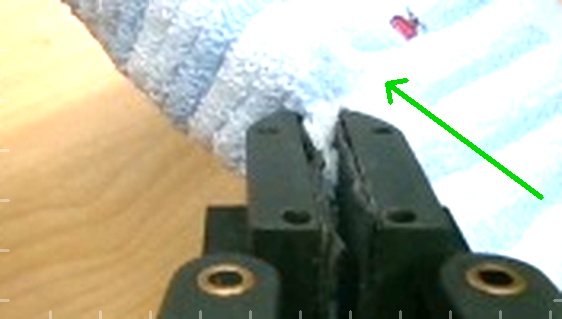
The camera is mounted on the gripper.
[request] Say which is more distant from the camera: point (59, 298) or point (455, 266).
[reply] point (59, 298)
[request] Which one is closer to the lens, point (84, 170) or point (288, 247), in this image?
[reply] point (288, 247)
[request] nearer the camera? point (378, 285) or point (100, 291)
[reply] point (378, 285)
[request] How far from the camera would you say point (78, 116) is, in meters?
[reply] 0.303
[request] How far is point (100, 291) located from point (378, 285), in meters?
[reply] 0.188
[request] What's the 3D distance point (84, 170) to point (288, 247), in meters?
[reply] 0.221
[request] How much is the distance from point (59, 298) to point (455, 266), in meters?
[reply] 0.200
